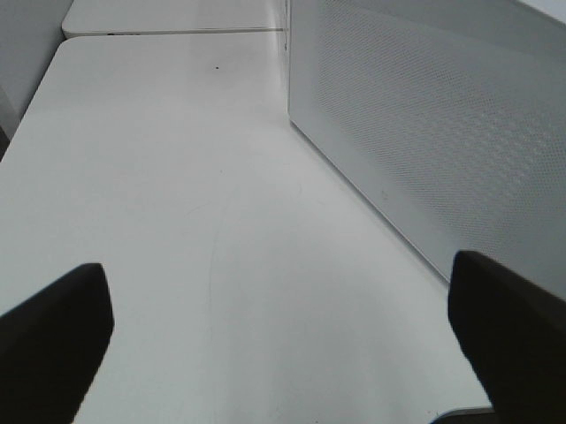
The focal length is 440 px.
[request] Depth of pixel column 129, row 66 from the viewer, in metres? Reply in plain English.
[reply] 0.641 metres, roughly.
[request] Where along the depth axis is pixel column 207, row 335, counting from the camera, in metres? Reply in plain English.
[reply] Depth: 0.360 metres.
[request] Does the camera see pixel column 256, row 235 at a greater distance than pixel column 227, row 366? Return a boolean.
[reply] True
[request] Answer this for the image: pixel column 443, row 238 closer to the camera than pixel column 209, row 123? Return a boolean.
[reply] True
[request] How much distance separates the camera from pixel column 315, row 158, in metres? Reply in plain English.
[reply] Around 0.500 metres.
